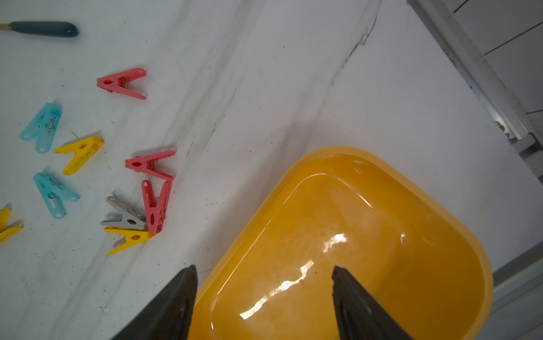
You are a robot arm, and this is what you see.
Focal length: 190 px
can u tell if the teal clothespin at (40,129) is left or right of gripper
left
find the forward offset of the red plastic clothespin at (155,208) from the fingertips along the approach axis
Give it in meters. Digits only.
0.106
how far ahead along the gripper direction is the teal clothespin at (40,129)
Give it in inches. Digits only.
6.1
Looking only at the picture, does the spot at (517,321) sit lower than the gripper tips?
yes
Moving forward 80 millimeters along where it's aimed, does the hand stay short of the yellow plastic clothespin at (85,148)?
yes
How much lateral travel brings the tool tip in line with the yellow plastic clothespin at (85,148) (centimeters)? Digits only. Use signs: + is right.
-20.8
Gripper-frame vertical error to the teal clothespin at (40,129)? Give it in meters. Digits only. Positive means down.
-0.028
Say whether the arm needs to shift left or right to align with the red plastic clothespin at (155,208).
left
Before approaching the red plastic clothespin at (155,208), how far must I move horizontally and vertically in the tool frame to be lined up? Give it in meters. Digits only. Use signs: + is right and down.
[-0.122, 0.040]
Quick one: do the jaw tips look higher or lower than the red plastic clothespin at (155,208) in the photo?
lower
